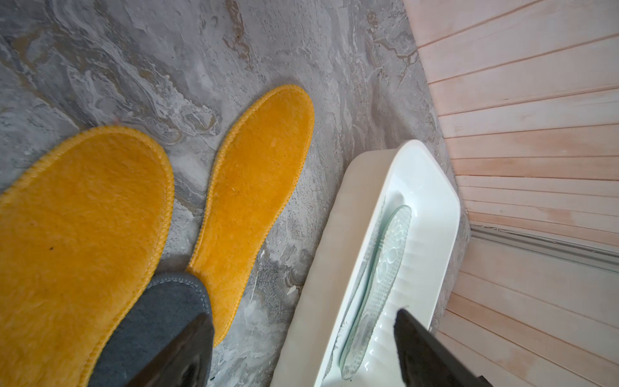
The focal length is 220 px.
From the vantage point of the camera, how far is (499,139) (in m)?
0.421

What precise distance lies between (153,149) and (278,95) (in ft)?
0.342

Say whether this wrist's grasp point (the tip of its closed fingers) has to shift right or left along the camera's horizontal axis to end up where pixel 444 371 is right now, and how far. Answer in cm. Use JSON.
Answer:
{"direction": "right", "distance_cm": 4.1}

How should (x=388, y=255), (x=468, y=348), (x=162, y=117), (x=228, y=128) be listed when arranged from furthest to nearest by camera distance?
1. (x=468, y=348)
2. (x=388, y=255)
3. (x=228, y=128)
4. (x=162, y=117)

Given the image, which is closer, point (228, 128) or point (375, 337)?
point (228, 128)

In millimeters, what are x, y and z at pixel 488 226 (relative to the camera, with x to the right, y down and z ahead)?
(577, 83, 677)

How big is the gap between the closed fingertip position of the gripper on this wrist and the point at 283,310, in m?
0.160

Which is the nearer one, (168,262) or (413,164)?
(168,262)

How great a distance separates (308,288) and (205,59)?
21.6 cm

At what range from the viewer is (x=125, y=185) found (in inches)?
5.28

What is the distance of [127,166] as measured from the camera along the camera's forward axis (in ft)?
0.437

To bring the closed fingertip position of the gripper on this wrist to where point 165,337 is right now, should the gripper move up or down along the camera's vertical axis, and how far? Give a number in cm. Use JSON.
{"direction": "down", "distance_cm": 4.4}

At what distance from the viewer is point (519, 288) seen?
59.7cm

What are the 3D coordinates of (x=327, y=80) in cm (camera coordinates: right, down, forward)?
(2.5, -11.6, 22.9)

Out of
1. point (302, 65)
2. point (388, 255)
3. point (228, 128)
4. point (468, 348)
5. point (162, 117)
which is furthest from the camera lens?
point (468, 348)

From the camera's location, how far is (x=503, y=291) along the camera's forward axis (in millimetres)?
614

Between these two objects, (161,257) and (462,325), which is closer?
(161,257)

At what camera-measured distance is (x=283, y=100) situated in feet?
0.631

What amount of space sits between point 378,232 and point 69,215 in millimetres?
314

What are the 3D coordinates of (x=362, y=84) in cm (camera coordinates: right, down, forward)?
(7.1, -12.9, 26.2)

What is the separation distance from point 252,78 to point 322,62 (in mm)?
83

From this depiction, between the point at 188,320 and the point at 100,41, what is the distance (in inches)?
6.90

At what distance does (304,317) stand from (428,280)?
0.772 feet

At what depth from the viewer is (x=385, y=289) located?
0.356 m

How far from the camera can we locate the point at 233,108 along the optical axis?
0.174m

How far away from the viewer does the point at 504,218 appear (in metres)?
0.611

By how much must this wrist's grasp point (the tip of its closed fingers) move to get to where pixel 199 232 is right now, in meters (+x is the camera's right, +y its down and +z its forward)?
(-0.083, -0.025, 0.078)
